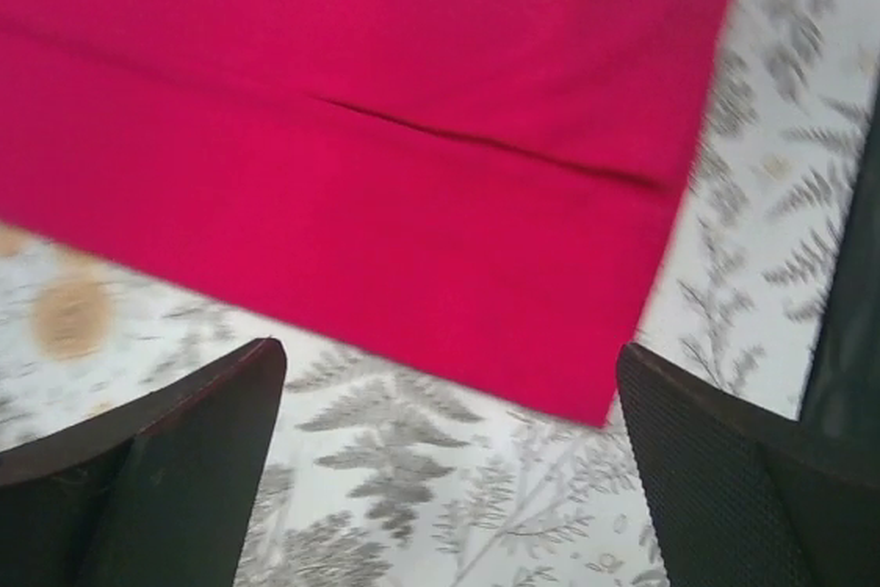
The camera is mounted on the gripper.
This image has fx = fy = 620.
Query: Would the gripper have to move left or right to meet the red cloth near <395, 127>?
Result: Left.
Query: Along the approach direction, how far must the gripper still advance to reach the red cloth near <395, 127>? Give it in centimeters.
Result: Around 16.5 cm.
